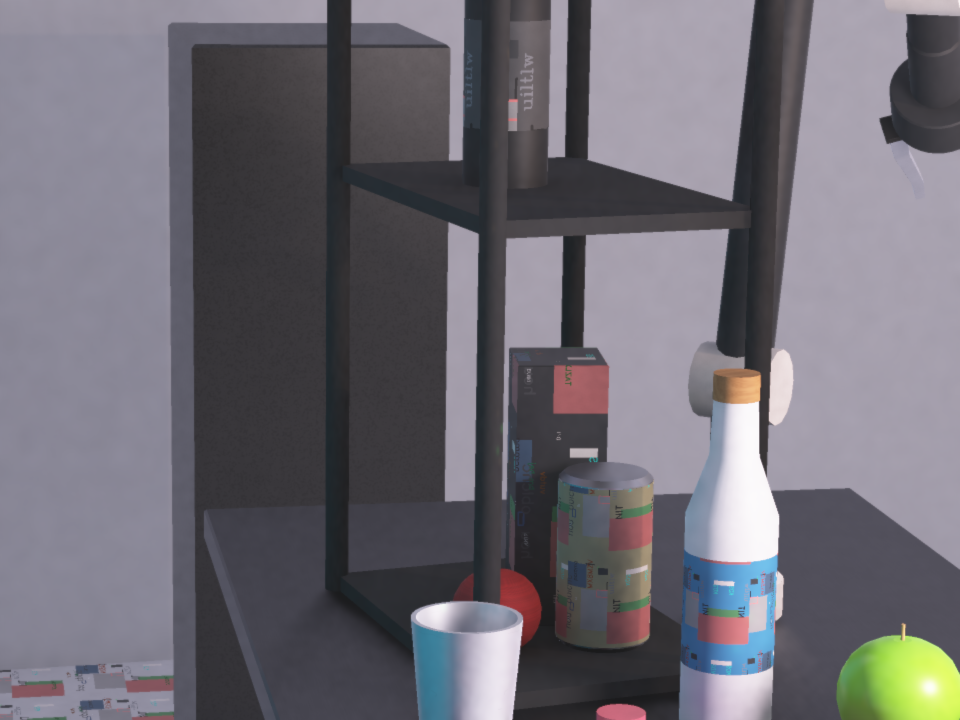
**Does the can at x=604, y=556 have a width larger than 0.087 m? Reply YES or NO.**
NO.

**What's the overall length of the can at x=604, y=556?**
Approximately 0.13 m.

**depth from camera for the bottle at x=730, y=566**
Approximately 1.64 m.

